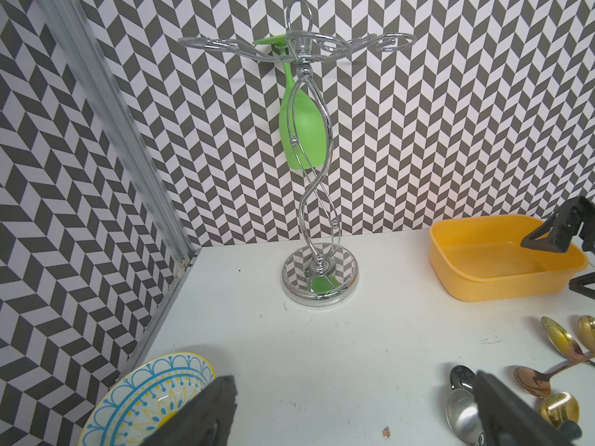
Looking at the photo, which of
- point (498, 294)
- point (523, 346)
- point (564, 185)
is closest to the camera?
point (523, 346)

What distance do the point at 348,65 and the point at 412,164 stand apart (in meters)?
0.214

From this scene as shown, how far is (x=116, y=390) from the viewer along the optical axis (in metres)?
0.303

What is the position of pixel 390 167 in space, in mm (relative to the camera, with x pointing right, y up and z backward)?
(197, 108, -500)

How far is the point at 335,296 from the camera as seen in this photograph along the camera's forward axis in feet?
1.406

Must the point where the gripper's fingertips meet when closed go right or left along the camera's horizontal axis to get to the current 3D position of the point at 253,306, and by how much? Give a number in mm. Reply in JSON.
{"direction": "left", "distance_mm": 91}

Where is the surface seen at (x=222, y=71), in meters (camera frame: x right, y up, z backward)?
(-0.112, 0.225, -0.444)

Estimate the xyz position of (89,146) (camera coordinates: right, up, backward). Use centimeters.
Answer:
(-30.1, 10.3, -44.4)

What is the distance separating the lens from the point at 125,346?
462 millimetres

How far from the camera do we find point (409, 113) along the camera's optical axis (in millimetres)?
447

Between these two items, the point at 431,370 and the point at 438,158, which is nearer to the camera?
the point at 431,370

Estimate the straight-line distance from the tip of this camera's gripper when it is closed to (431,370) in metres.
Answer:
0.307

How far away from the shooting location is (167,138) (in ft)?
1.657

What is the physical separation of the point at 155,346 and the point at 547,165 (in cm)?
82.3

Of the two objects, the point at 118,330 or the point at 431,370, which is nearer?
the point at 431,370

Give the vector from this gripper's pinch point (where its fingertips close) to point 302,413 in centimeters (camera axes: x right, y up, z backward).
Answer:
(-1.0, -16.7, -21.3)

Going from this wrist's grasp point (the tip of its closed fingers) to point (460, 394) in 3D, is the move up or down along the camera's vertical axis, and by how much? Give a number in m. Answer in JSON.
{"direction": "down", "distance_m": 0.139}

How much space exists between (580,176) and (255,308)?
0.766 m

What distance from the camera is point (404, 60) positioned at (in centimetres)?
40.7

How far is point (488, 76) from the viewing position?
406 millimetres

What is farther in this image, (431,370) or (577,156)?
(577,156)

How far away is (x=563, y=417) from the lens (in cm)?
21.9

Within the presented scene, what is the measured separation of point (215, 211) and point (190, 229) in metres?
0.076

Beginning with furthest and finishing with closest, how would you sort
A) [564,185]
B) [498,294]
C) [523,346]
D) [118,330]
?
[564,185] > [118,330] > [498,294] > [523,346]

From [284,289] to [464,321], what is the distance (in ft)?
1.029

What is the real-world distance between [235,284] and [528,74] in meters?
0.650

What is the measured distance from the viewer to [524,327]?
0.330 meters
